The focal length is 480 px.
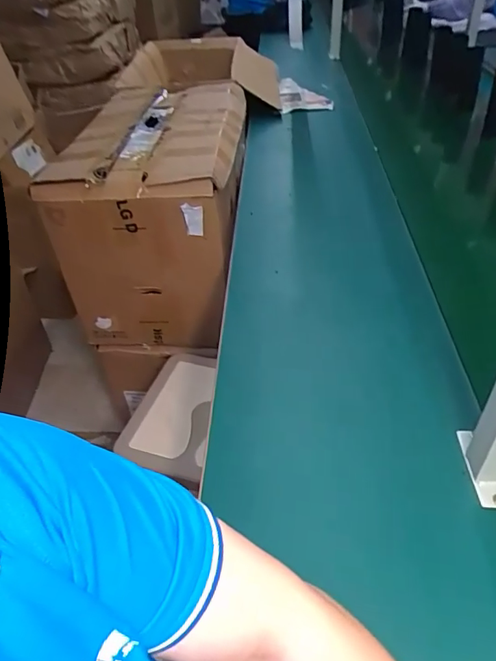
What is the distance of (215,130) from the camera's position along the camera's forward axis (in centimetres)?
111.7

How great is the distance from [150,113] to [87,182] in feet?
1.326

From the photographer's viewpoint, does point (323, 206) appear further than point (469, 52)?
No

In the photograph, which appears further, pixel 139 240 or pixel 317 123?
pixel 317 123

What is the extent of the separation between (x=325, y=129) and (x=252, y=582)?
1.388 m

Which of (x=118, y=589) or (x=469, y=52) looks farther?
(x=469, y=52)

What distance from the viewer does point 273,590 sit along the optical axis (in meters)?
0.324

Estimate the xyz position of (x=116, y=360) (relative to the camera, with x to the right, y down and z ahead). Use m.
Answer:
(-0.343, 0.079, 1.257)

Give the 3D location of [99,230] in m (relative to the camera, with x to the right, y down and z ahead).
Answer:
(-0.308, -0.207, 1.001)

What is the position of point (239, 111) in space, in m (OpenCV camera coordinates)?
(-0.023, -0.573, 1.262)

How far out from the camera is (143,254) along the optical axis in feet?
3.360

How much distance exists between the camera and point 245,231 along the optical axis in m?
1.047

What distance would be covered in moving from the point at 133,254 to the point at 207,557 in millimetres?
823

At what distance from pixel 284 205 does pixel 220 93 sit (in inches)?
18.58

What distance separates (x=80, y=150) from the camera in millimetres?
1075

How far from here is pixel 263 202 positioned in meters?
1.123

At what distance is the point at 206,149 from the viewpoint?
3.296 ft

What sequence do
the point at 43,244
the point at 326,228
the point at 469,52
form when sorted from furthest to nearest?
the point at 43,244 > the point at 469,52 > the point at 326,228

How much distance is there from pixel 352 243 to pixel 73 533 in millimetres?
799

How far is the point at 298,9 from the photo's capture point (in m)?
1.614

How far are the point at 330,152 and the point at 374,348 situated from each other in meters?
0.729

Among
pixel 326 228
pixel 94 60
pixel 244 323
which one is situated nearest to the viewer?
pixel 244 323

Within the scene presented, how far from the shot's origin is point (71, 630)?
218 mm
